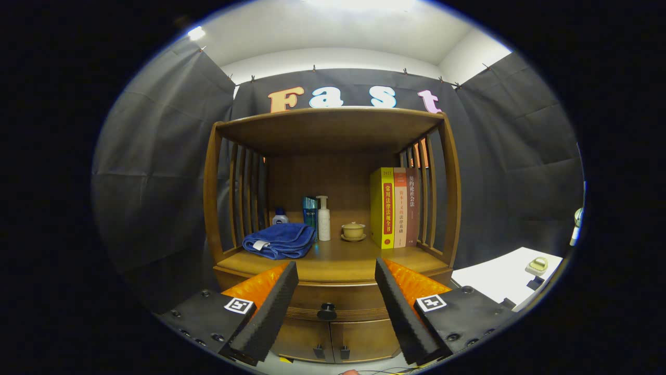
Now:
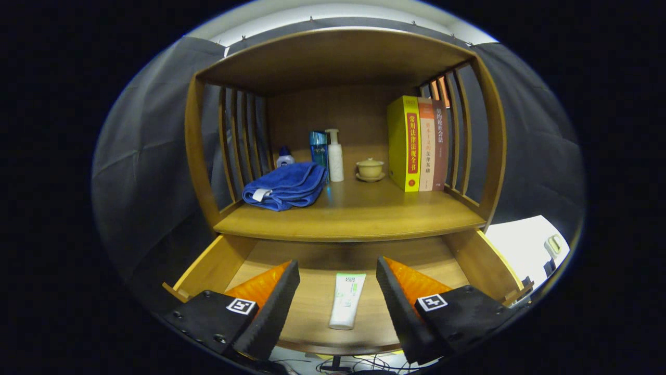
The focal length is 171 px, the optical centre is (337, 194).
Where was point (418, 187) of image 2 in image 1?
[393, 244]
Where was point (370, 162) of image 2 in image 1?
[353, 225]
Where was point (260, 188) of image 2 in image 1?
[259, 240]
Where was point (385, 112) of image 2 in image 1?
[368, 180]
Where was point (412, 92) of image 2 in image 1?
[392, 159]
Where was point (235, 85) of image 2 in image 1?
[245, 143]
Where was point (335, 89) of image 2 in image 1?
[328, 158]
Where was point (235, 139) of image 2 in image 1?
[241, 193]
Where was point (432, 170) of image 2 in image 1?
[404, 230]
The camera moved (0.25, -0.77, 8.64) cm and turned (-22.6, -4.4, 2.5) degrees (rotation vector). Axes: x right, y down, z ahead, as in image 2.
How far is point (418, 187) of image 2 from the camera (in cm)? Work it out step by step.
Match in image 1: (393, 244)
Lens distortion: too large to triangulate
Estimated depth ≈ 39.4 cm
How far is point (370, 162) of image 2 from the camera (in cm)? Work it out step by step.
Match in image 1: (353, 225)
Lens distortion: small
With the camera's turn undone = (353, 225) rotated by (22.6, 4.4, -2.5) degrees = (367, 156)
Disparity in y = 156 - 162 = -6 px, too small to triangulate
Estimated depth ≈ 47.3 cm
